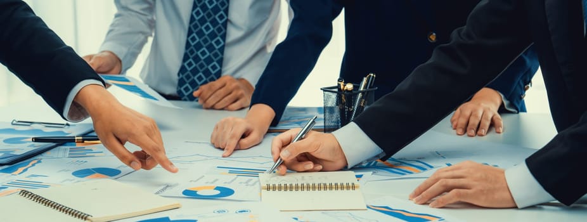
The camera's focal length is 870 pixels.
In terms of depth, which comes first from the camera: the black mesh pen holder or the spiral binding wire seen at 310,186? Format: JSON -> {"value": "spiral binding wire"}
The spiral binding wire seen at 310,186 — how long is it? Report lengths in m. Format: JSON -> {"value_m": 0.13}
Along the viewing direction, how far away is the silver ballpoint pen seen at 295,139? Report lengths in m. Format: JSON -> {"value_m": 1.33}
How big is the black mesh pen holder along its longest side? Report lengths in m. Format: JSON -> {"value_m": 0.11}
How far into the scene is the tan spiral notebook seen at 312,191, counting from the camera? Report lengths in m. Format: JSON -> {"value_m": 1.19}
